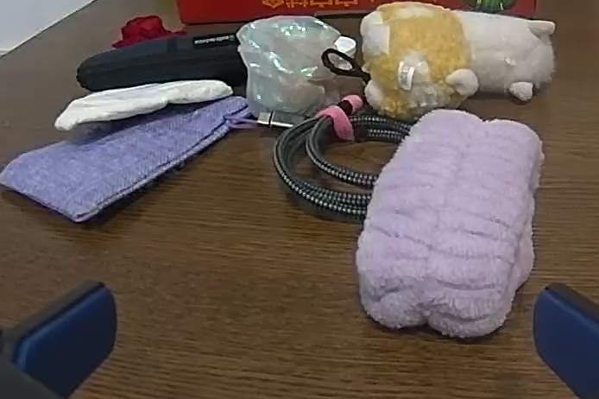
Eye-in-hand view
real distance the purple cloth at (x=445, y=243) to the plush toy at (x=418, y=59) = 13.4 cm
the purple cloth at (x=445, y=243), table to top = 5.2 cm
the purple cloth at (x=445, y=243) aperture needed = 5.9 cm
